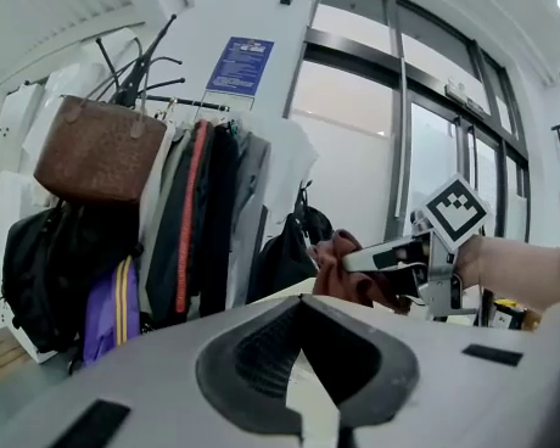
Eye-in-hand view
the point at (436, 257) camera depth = 16.5cm
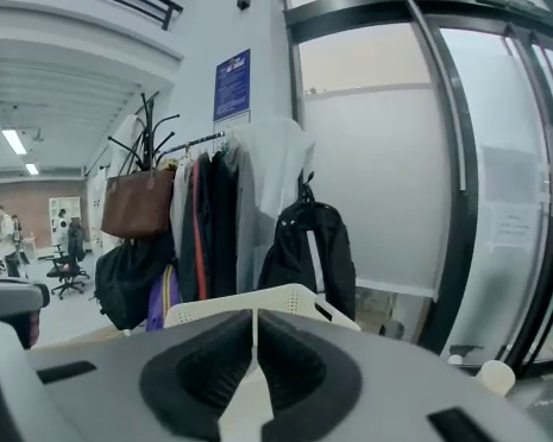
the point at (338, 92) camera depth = 102.1cm
